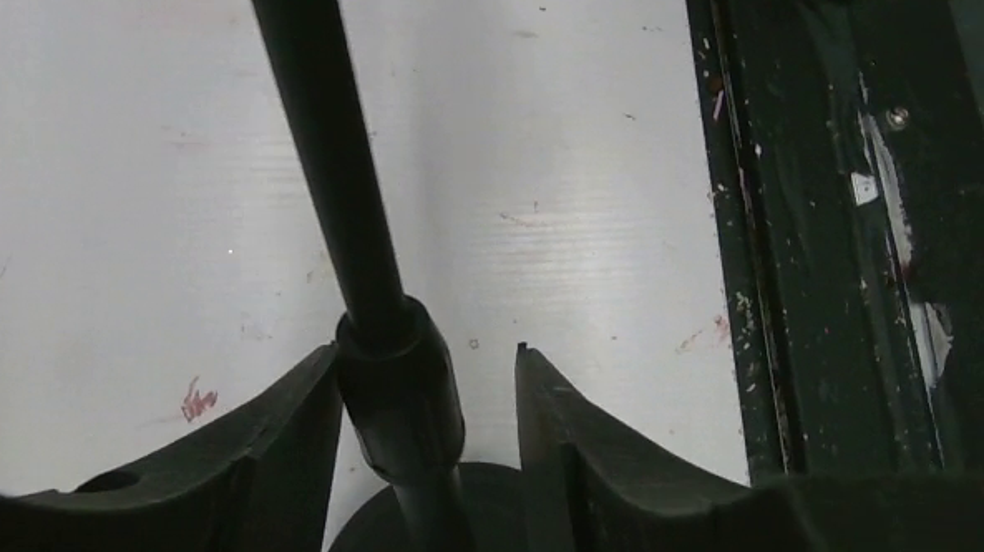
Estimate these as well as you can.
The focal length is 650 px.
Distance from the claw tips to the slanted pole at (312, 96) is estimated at 74 mm.
